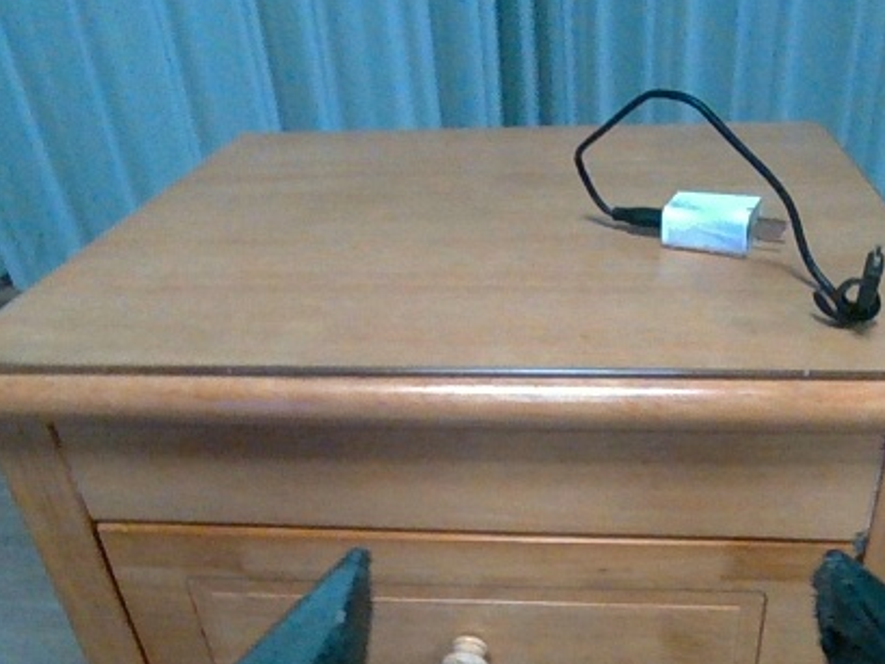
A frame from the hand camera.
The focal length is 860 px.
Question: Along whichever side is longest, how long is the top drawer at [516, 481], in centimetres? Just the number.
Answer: 36.8

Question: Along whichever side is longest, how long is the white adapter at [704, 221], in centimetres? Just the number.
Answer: 4.8

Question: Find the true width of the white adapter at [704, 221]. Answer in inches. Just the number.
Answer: 1.3

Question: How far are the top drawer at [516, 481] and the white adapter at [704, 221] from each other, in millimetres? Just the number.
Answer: 174

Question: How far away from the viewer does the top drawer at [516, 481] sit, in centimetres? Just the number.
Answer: 38.2

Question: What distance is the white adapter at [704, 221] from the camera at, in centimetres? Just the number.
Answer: 44.9

